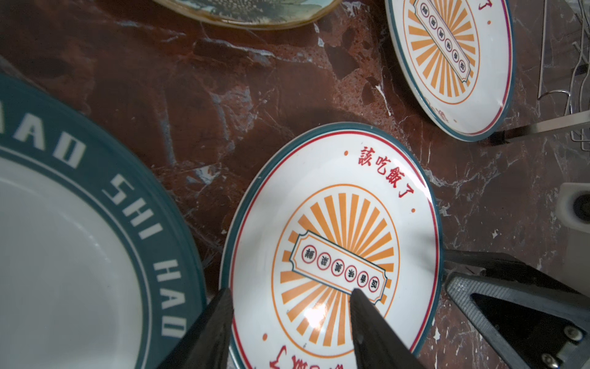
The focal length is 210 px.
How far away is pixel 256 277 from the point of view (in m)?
0.119

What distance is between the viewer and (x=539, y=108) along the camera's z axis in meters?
0.318

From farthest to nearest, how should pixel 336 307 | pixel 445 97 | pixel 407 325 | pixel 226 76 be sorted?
pixel 445 97 > pixel 407 325 > pixel 336 307 > pixel 226 76

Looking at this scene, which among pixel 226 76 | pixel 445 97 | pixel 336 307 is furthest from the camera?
pixel 445 97

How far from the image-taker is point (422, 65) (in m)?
0.193

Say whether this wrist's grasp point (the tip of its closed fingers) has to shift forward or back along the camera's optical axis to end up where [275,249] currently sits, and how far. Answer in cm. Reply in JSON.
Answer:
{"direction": "forward", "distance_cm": 3.3}

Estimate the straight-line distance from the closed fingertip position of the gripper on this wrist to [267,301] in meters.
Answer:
0.036

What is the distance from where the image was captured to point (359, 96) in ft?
0.550

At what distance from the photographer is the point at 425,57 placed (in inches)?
7.69

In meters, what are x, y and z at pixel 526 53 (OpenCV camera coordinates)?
(0.343, -0.179, 0.304)

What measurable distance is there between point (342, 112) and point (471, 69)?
7.33 inches

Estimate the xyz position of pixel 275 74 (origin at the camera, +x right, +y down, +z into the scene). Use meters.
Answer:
(-0.012, -0.068, 0.138)

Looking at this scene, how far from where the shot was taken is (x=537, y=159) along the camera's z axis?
1.019 feet

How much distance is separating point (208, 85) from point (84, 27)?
0.057 m

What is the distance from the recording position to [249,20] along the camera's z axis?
0.347ft

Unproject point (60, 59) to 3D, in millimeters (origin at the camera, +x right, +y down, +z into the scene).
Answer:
(-107, -53, 94)

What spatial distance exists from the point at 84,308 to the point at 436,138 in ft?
0.925

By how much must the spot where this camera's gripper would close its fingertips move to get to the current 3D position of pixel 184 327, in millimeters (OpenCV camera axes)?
(-49, 10, 0)

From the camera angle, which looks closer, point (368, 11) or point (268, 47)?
point (268, 47)

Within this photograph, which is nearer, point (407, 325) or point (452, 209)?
point (407, 325)

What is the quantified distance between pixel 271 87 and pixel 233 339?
0.138m

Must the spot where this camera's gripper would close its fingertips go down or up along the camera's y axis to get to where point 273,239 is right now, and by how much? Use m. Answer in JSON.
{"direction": "up", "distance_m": 0.019}

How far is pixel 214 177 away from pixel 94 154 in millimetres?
51

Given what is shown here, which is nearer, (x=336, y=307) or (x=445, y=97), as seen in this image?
(x=336, y=307)

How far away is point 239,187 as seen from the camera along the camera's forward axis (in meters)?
0.126

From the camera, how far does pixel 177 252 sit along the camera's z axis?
9.2 cm

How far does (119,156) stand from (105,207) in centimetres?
2.3
